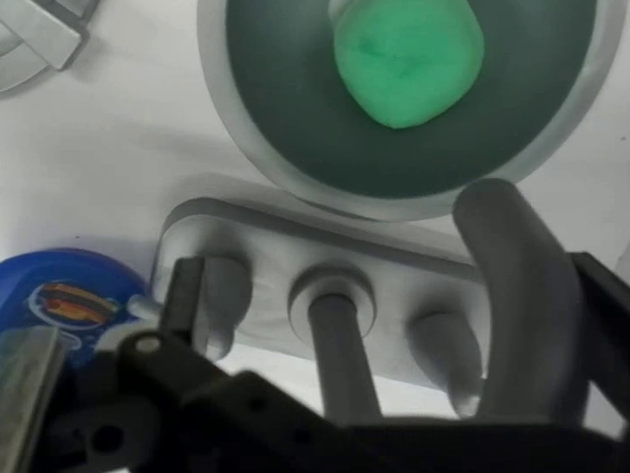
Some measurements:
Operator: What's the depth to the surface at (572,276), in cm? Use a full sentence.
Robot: From the lens, the surface at (572,276) is about 14.7 cm away.
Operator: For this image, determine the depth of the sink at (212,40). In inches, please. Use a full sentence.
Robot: From the viewpoint of this photo, the sink at (212,40) is 9.5 in away.
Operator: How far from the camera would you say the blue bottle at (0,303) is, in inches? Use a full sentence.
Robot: The blue bottle at (0,303) has a depth from the camera of 9.0 in.
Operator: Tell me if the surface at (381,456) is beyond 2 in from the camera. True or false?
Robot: True.
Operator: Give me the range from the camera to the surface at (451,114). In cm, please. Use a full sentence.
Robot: The distance between the lens and the surface at (451,114) is 27.4 cm.
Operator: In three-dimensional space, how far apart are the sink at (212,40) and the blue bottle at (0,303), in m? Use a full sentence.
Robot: The Euclidean distance from the sink at (212,40) to the blue bottle at (0,303) measures 0.127 m.
